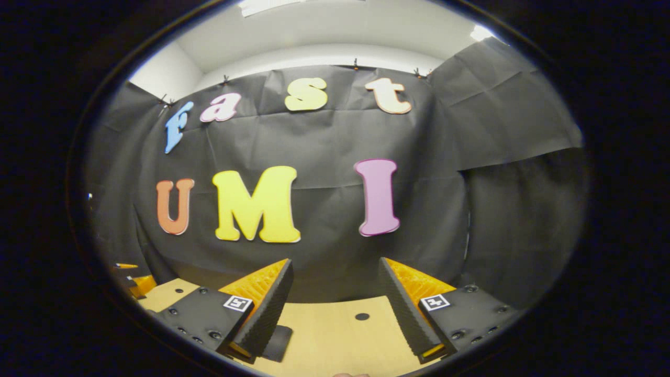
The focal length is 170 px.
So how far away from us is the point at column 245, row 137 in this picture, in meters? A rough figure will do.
Roughly 0.61 meters

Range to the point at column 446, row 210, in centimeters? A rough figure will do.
Roughly 65 centimeters

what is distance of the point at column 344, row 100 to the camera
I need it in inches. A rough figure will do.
Roughly 28 inches

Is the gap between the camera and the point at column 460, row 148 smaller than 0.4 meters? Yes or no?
No

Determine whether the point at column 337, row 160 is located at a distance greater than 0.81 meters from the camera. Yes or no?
No

